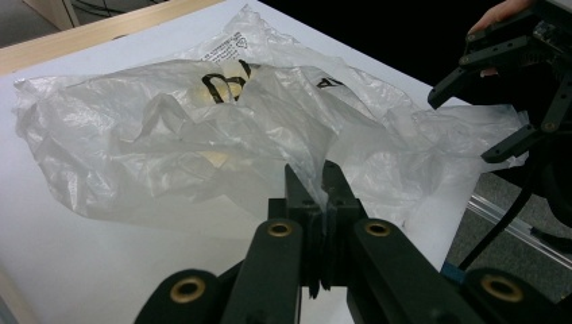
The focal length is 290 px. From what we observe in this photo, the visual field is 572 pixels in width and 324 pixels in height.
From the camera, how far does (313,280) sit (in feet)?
0.266

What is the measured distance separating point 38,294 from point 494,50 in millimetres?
424

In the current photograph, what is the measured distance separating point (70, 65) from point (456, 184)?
0.494 metres

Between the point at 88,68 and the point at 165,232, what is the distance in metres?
0.263

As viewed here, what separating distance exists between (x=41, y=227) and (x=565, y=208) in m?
0.462

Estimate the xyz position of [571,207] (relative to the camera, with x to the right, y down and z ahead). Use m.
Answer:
(0.263, 0.042, 0.267)

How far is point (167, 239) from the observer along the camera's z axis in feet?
0.810

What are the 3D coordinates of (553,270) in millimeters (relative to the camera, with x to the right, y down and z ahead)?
(872, 354, 940)

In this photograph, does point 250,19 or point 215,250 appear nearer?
point 215,250

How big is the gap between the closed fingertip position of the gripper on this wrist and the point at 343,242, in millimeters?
36

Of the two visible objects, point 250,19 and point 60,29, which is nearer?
point 250,19

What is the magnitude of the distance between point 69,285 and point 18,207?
0.298 ft

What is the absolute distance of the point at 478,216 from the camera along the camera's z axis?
1.033 meters

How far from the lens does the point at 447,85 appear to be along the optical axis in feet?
0.969

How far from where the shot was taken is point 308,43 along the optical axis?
49.4 centimetres

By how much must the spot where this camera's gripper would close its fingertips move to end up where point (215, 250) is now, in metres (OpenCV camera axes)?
(-0.069, 0.069, 0.135)

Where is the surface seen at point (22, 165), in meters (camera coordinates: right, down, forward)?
(-0.246, 0.004, 0.271)

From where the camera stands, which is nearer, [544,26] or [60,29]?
[544,26]

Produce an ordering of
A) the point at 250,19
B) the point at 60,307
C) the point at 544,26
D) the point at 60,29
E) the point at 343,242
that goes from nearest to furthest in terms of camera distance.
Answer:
1. the point at 343,242
2. the point at 60,307
3. the point at 544,26
4. the point at 250,19
5. the point at 60,29

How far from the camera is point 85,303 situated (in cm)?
20.9

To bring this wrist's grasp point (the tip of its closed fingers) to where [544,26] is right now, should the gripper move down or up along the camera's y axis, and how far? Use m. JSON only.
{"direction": "up", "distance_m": 0.115}

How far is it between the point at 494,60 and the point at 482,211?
97.4 cm

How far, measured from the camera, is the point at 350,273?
0.254 ft

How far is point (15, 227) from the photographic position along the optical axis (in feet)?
0.771

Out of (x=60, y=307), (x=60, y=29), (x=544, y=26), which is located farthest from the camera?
(x=60, y=29)

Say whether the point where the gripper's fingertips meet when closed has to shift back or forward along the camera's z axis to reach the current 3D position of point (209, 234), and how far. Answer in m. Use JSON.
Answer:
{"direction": "forward", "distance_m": 0.143}

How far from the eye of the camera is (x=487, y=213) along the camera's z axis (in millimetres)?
1039
